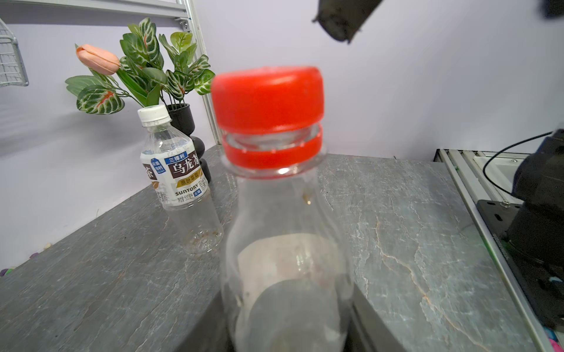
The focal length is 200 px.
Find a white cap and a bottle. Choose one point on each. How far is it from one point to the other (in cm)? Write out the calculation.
White cap: pixel (153, 115), depth ≈ 22.7 cm
Bottle: pixel (169, 158), depth ≈ 23.5 cm
Difference in the image plane ≈ 4.7 cm
Depth difference = 23.5 - 22.7 = 0.8 cm
Distance = √(difference in the image plane² + depth difference²) = √(4.7² + 0.8²) = 4.8 cm
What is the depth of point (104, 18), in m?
0.441
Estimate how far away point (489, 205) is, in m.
0.331
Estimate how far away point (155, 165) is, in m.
0.235
